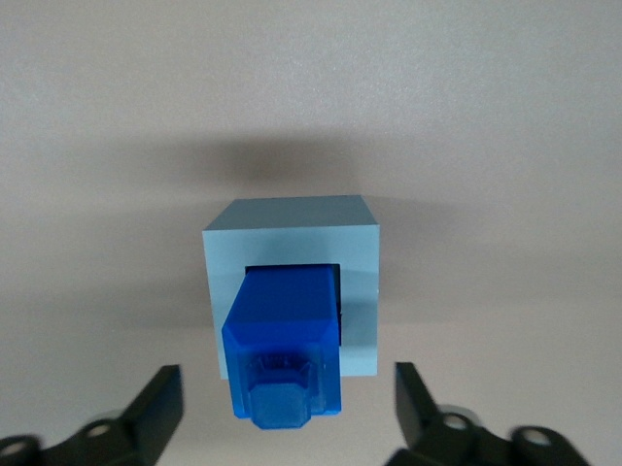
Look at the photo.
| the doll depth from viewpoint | not in this picture |
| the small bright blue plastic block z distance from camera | 140 mm |
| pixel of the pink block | not visible |
